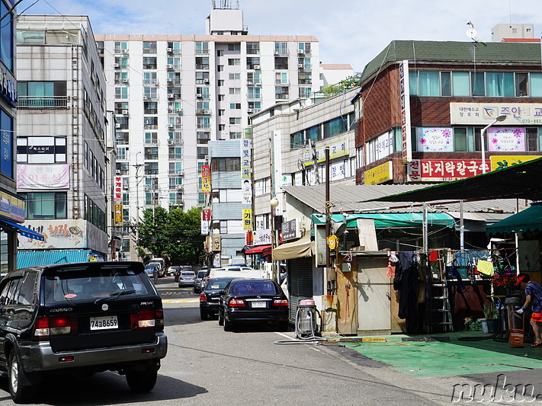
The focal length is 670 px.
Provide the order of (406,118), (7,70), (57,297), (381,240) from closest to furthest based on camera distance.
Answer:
(57,297), (381,240), (7,70), (406,118)

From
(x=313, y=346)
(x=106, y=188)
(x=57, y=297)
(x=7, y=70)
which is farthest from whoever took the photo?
(x=106, y=188)

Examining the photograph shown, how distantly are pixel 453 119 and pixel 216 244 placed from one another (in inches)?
1584

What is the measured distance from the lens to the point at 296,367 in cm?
1207

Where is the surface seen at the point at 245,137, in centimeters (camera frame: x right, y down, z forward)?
(-285, -722, 7401)

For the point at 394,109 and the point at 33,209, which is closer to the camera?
the point at 394,109

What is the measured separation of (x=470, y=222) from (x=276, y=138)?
3520cm

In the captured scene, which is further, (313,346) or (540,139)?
(540,139)

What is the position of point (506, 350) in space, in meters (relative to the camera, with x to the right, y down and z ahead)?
(4.90, 3.08, 13.87)

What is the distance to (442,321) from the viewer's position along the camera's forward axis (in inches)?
690

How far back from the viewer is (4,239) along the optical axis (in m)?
33.3

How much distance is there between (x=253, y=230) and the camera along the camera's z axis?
60012mm

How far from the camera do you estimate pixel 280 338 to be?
1770 centimetres

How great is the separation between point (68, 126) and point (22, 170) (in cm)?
434

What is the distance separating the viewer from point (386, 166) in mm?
38064

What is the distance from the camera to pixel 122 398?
9.21 metres

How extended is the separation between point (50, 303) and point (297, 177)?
48.4 meters

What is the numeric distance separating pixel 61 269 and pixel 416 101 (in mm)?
31885

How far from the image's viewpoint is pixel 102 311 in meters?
8.85

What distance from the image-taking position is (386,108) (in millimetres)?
38967

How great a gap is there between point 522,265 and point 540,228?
6.41 ft

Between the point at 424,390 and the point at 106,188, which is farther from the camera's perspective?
the point at 106,188

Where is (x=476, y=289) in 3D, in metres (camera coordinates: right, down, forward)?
(5.63, 2.38, 18.27)
